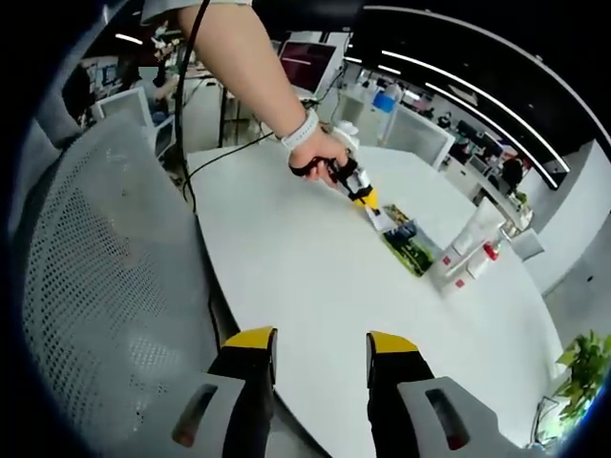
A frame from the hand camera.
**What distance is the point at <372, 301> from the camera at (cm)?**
About 28.2 centimetres.

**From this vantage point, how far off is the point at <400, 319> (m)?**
Roughly 0.273 metres from the viewpoint.

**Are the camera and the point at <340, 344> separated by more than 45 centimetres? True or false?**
False.

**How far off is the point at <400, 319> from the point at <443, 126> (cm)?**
Looks like 563.6 centimetres.

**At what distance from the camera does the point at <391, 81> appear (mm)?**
Roughly 3884 millimetres from the viewpoint.

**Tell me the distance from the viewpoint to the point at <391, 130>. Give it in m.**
1.123 metres, roughly.

